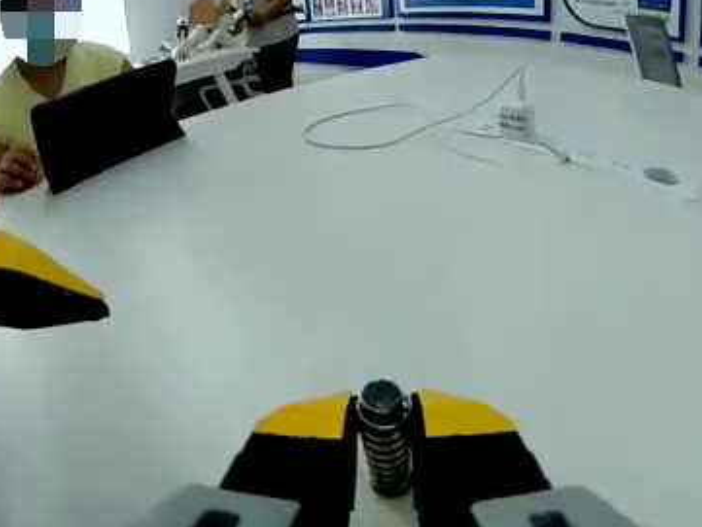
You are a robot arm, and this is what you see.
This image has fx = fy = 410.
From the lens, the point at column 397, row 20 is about two hundred fifty-six centimetres away.
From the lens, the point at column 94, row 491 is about thirteen centimetres away.
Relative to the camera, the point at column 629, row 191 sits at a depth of twenty-nine centimetres.
